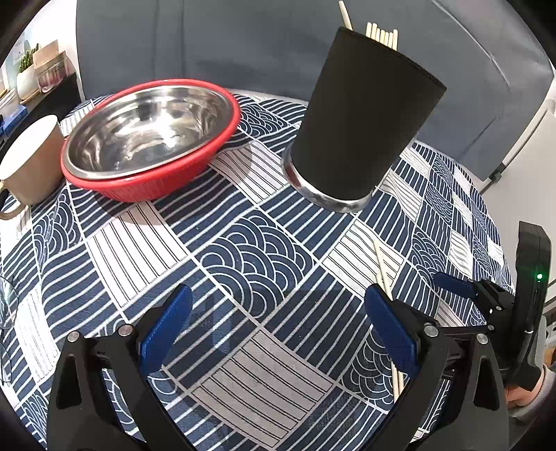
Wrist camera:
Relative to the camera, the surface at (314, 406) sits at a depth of 116 millimetres.
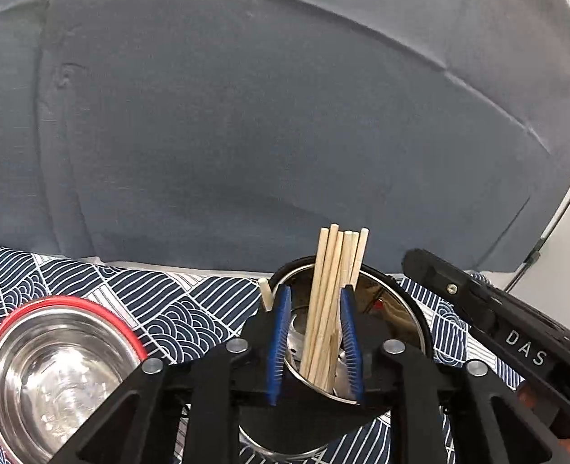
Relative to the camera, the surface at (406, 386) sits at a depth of 59 millimetres.
